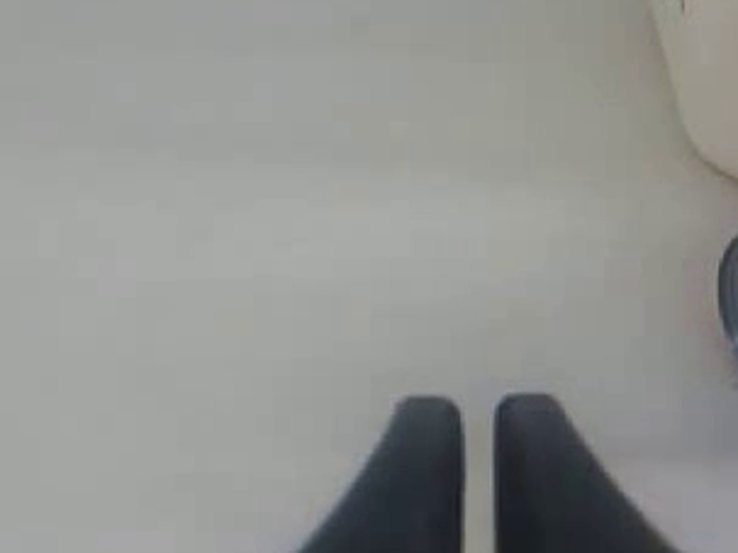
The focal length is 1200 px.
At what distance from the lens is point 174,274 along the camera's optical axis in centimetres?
44.6

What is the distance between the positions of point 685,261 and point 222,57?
0.855 ft

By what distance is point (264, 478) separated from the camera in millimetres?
363

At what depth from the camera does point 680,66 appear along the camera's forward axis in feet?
1.579

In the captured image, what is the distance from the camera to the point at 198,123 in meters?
0.533

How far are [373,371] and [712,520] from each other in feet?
0.390

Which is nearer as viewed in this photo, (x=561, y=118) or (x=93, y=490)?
(x=93, y=490)

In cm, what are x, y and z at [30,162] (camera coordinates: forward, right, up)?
(51.3, -13.9, 4.8)

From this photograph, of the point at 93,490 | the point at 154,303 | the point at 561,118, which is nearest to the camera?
the point at 93,490

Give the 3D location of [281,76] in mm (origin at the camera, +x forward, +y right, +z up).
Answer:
(565, -41, 94)

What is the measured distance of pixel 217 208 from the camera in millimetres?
479

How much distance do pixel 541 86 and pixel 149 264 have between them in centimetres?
20.4

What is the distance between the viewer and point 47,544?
35.0cm

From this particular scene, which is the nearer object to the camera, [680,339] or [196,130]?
[680,339]

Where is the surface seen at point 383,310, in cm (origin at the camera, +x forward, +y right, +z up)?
(42.2, 0.5, -1.2)

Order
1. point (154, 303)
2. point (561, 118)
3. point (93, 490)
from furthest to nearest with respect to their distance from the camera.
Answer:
point (561, 118), point (154, 303), point (93, 490)

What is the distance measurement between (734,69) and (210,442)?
23.0 centimetres

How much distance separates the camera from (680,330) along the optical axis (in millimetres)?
403

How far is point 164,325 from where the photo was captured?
16.62 inches

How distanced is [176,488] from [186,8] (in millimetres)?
338

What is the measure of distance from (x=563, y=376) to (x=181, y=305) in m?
0.137

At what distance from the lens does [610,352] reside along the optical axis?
0.397m

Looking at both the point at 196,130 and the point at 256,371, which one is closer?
the point at 256,371
